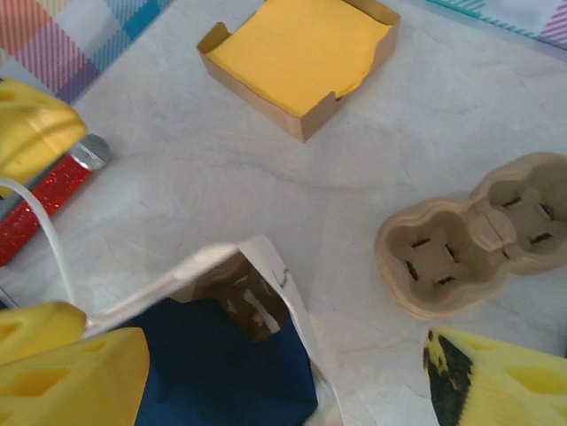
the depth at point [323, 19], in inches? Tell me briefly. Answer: Close to 20.1 in.
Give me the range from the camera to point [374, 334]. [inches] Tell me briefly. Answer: Close to 15.4 in.
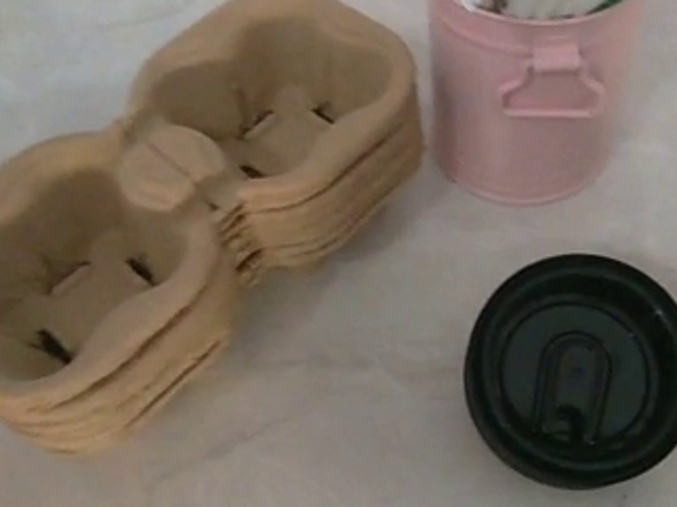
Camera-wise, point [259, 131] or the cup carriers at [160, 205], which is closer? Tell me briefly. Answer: the cup carriers at [160, 205]
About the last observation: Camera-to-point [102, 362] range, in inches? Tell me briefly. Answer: Roughly 11.2 in.
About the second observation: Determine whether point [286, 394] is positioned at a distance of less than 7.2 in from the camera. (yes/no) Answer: No
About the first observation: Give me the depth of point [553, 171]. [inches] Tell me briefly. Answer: Depth: 13.5 in.
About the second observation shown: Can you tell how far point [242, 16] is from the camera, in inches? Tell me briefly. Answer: About 14.8 in.
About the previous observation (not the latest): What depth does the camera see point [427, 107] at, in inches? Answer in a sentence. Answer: The camera is 18.7 in from point [427, 107].
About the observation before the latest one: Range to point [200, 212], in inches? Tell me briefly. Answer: Maybe 18.7 in.
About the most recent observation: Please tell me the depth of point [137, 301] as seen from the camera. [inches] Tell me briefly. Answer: Estimated at 11.8 in.
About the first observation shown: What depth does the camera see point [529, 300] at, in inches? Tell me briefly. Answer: Roughly 14.8 in from the viewpoint.
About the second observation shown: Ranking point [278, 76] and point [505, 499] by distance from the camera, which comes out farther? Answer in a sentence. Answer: Point [278, 76] is the more distant one.
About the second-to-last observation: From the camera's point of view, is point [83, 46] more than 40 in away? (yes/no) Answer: No
